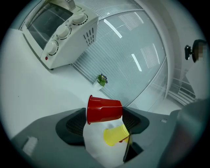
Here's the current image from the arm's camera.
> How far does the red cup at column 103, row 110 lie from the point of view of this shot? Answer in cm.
That's 7.9 centimetres.
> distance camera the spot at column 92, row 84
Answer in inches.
18.3 inches, roughly.
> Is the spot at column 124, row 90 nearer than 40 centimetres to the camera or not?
No
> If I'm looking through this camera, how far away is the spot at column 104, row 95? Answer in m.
0.503 metres or so.
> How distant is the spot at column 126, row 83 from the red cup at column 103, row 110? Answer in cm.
It's about 58.9 centimetres.
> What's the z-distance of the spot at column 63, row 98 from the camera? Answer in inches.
5.0 inches from the camera.
